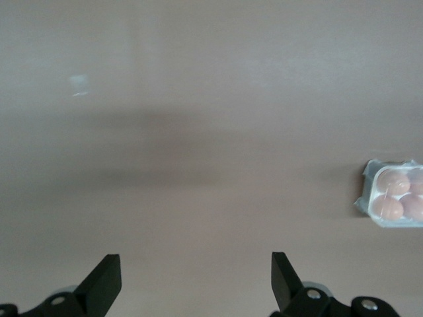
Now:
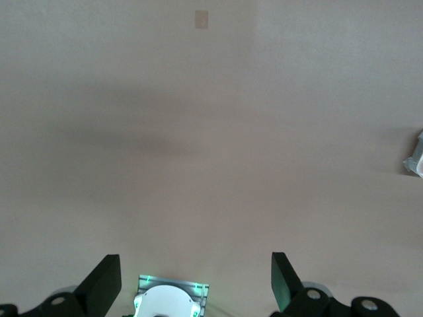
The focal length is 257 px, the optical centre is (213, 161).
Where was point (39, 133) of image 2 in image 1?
out of view
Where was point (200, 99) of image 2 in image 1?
[101, 170]
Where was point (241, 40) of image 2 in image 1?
[131, 100]
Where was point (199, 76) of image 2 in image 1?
[94, 146]
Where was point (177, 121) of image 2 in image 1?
[81, 198]
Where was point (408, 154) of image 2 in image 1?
[358, 194]
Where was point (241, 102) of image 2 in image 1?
[149, 167]
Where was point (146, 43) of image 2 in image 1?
[24, 118]
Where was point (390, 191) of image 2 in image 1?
[348, 237]
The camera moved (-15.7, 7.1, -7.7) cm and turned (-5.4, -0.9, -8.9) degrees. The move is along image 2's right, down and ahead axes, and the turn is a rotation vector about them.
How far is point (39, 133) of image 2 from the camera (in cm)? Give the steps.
Same point in image 1: out of view, so can't triangulate
Estimated depth ≈ 56.1 cm
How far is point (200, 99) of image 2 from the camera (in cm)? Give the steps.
Same point in image 1: (101, 170)
Lens distortion: small
With the camera's turn undone = (101, 170) rotated by (5.4, 0.9, 8.9) degrees = (107, 129)
Disparity in x = 107 - 200 = -93 px
Pixels from centre = 107 - 213 = -106 px
Depth = (focal length * move right - pixels from centre * move ahead) / disparity = (257 * (-15.7) - (-106) * (-7.7)) / (-93) = (-4034.9 - 816.2) / (-93) = -4851.1 / (-93) = 52.2 cm
